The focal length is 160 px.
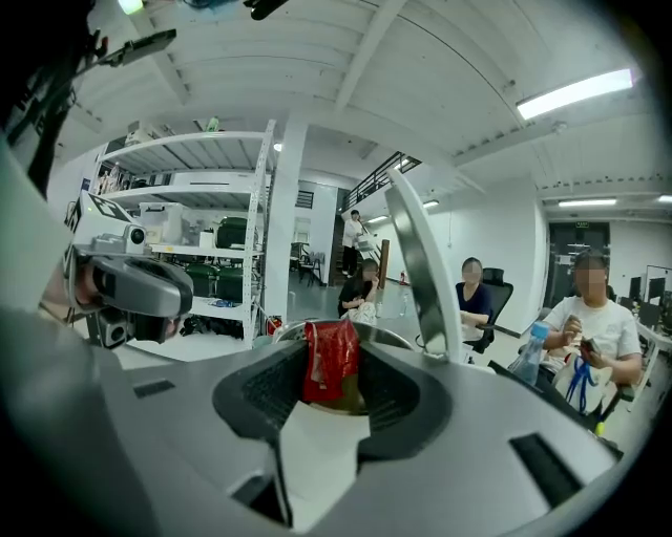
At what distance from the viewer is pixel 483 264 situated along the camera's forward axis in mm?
2519

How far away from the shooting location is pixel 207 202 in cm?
114.7

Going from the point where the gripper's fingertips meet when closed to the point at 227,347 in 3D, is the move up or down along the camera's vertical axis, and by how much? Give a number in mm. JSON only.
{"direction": "down", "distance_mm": 667}

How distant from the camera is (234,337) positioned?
1296 millimetres

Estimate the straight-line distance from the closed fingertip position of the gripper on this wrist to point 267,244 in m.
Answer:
1.43

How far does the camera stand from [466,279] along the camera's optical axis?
1.16m

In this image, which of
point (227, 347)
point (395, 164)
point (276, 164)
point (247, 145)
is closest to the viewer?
point (247, 145)

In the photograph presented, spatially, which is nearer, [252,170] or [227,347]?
[227,347]

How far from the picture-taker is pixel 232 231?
41.68 inches

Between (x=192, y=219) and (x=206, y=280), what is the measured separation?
0.51 m

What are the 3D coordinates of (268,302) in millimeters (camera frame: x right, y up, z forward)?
(-637, -346, 1411)

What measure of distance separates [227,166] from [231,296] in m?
1.30

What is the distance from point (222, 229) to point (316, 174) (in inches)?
265.33

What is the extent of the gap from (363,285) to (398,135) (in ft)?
6.66

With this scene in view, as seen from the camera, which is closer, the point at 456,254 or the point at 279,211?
the point at 279,211

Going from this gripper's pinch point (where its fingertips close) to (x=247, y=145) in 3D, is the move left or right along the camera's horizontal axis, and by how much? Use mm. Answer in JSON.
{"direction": "left", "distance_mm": 674}

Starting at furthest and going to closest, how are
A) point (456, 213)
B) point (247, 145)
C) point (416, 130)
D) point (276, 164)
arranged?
1. point (456, 213)
2. point (416, 130)
3. point (276, 164)
4. point (247, 145)

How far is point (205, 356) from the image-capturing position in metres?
0.97

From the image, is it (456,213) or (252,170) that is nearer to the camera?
(252,170)

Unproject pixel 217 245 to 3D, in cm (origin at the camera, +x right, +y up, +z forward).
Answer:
(-88.3, 15.1, 102.4)

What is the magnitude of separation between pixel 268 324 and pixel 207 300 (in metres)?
0.56

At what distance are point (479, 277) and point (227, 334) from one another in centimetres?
236.9

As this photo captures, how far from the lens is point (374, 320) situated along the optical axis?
4.936 feet

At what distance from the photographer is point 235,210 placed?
1404mm

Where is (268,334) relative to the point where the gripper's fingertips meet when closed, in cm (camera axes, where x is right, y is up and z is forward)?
(-61.5, -57.6, 122.6)

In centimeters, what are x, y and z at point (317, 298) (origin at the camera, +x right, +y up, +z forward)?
(-34.1, -61.4, 294.5)

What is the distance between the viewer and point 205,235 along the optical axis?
880 millimetres
